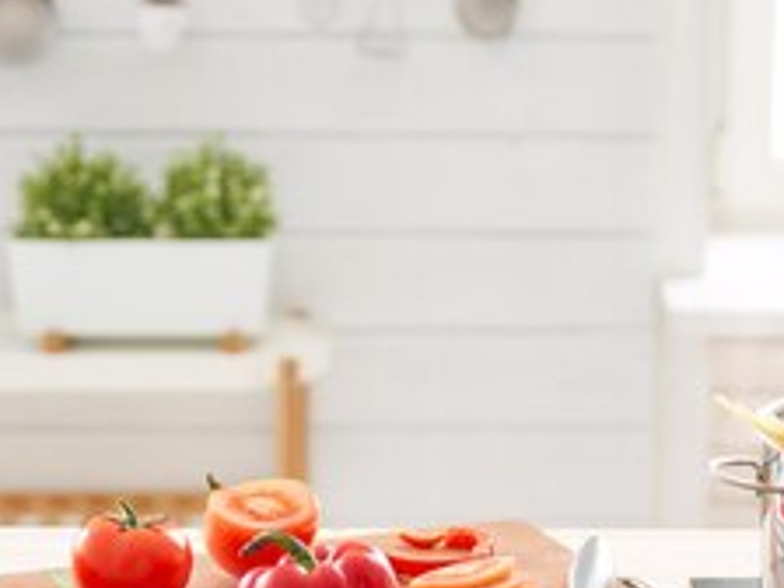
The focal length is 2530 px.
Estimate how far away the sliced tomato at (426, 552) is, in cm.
189.7
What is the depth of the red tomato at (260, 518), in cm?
184.2
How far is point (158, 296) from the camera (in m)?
3.105
